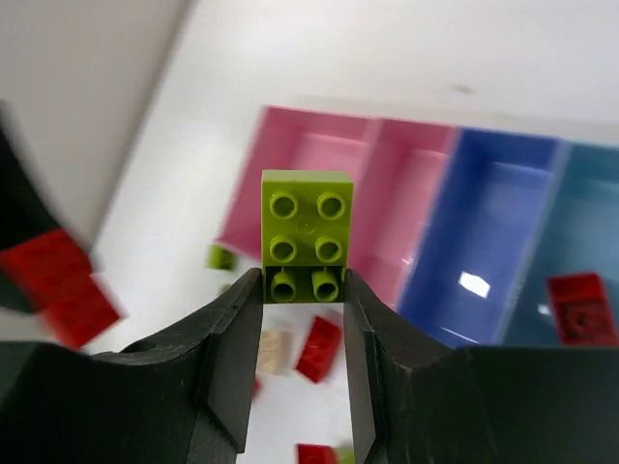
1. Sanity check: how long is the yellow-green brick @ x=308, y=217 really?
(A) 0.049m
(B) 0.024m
(A)
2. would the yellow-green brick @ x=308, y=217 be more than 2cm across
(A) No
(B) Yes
(B)
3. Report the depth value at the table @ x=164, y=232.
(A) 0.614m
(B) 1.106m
(A)
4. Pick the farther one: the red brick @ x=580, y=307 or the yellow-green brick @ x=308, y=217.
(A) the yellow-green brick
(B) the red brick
(B)
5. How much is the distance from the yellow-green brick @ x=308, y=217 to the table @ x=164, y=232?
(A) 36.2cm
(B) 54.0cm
(B)
